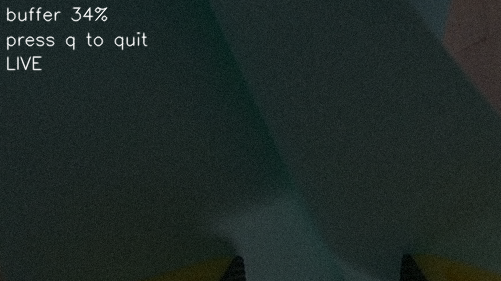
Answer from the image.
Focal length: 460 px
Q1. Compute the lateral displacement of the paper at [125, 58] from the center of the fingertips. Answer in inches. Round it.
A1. left by 1

